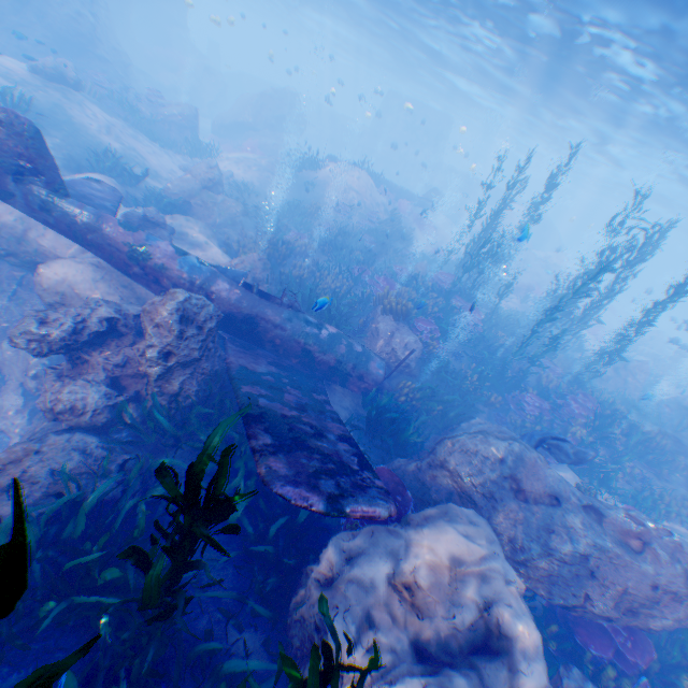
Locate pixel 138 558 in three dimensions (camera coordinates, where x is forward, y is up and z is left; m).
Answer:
(2.47, -1.54, 1.48)

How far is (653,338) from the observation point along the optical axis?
115 ft

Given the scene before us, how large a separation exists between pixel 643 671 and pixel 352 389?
863 centimetres

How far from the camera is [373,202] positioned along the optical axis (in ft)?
76.1

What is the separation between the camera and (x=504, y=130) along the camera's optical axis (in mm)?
44688

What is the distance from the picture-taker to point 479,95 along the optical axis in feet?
109

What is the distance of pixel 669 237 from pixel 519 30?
74.7m

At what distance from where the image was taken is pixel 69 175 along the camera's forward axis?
1259 centimetres

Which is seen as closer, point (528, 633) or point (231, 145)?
point (528, 633)

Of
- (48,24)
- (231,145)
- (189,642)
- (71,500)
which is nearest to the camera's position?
(189,642)

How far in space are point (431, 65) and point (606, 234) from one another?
2706 centimetres

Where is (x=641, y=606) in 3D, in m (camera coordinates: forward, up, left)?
(6.61, -5.05, -5.71)

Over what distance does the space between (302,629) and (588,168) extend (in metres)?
53.6

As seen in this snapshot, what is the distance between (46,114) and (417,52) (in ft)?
95.3

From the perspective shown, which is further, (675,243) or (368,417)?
(675,243)

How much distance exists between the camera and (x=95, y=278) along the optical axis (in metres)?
8.10

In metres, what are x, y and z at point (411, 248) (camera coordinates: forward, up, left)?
(25.58, 7.07, -5.00)

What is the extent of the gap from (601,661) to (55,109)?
942 inches

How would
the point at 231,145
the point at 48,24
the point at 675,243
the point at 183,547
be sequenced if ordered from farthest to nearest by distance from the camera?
the point at 675,243 → the point at 231,145 → the point at 48,24 → the point at 183,547

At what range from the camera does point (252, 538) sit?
545 centimetres

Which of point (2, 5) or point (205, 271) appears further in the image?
point (2, 5)

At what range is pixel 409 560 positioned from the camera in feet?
16.9

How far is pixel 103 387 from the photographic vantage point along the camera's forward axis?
673 cm
